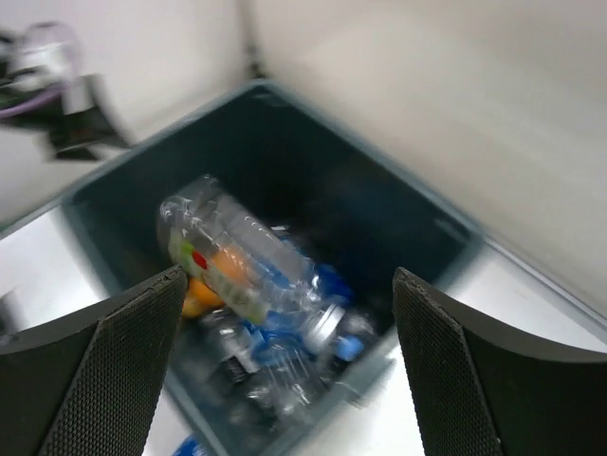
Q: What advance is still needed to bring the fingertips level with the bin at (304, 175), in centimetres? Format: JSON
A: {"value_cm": 28.3}
